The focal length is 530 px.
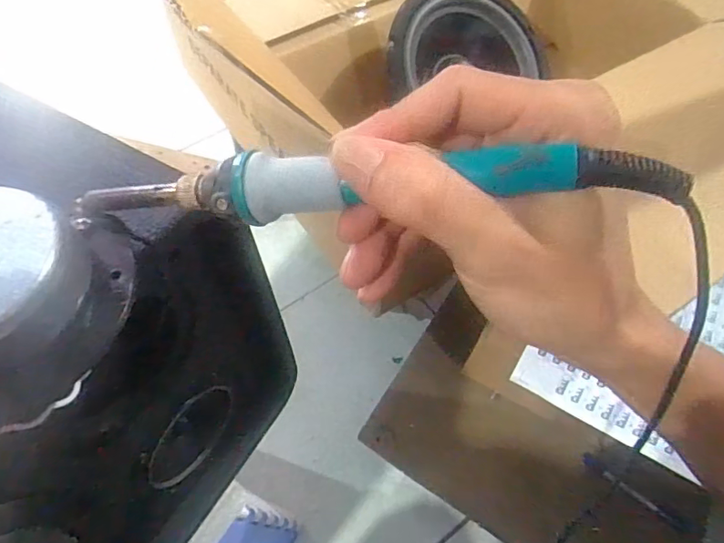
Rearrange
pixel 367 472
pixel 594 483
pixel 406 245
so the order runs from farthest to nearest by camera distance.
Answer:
pixel 367 472, pixel 594 483, pixel 406 245

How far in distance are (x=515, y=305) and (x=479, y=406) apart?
56.5 centimetres

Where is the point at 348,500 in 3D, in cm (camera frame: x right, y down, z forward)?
(-1.7, 30.2, 69.8)

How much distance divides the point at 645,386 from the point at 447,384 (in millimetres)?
521

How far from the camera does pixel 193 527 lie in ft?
1.26

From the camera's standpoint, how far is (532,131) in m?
0.17

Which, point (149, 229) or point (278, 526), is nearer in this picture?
point (149, 229)

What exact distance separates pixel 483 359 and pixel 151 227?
20.99 inches

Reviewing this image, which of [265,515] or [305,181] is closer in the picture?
[305,181]

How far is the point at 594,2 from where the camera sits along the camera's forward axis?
2.248ft

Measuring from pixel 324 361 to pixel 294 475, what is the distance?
0.17 metres

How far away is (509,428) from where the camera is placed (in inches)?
27.05

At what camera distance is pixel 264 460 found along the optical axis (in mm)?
702

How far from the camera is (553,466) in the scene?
2.174 feet

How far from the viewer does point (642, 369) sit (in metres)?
0.20

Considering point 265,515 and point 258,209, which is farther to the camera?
point 265,515

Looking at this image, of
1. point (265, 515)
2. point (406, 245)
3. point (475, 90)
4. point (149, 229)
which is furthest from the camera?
point (265, 515)

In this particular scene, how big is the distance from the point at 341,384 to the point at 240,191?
0.64 m

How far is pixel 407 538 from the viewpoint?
680mm

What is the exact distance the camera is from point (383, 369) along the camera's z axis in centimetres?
79.6

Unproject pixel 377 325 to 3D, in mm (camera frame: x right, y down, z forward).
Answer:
(23, 84, 824)

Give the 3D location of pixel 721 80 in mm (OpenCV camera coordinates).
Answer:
(343, -182, 505)

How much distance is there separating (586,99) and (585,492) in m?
0.61
